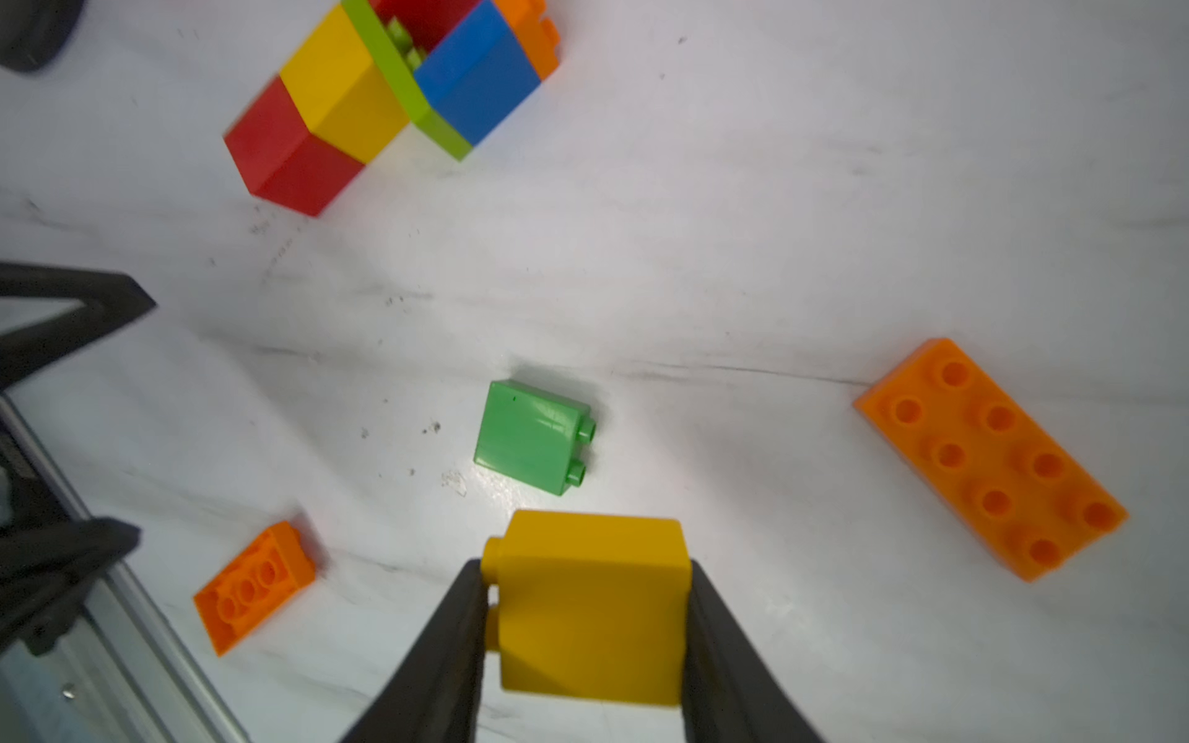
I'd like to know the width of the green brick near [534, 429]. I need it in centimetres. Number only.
3.9
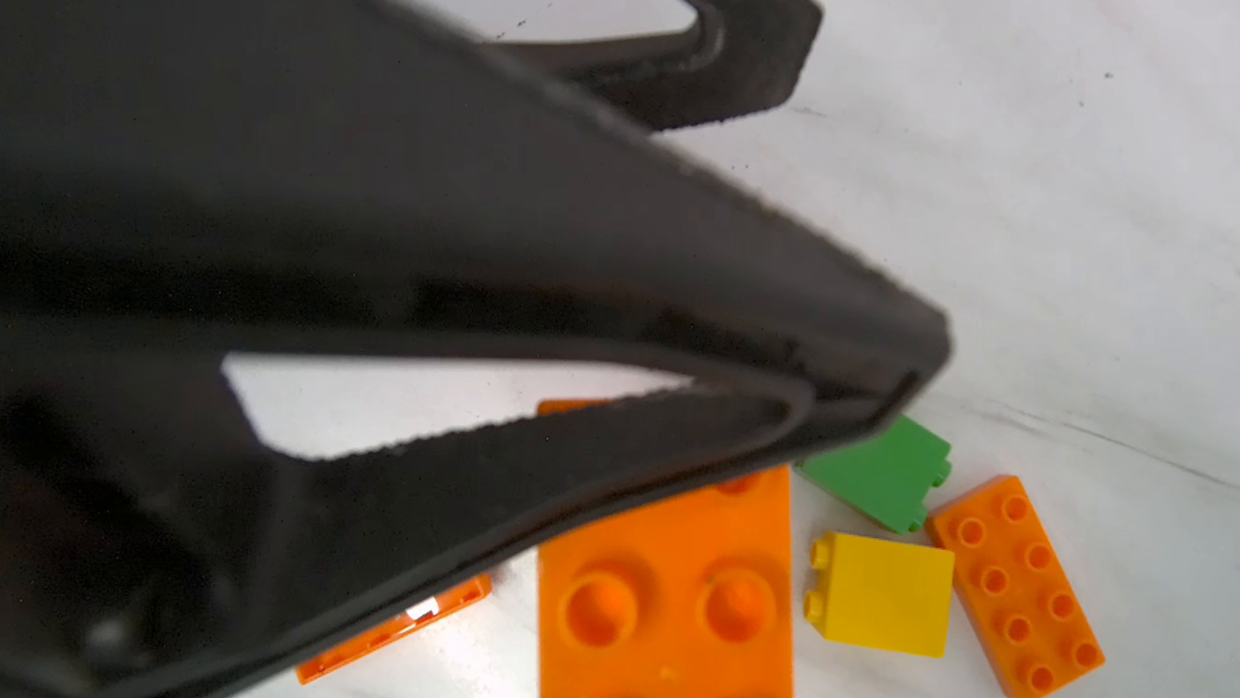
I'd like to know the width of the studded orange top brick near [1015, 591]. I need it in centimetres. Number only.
3.4
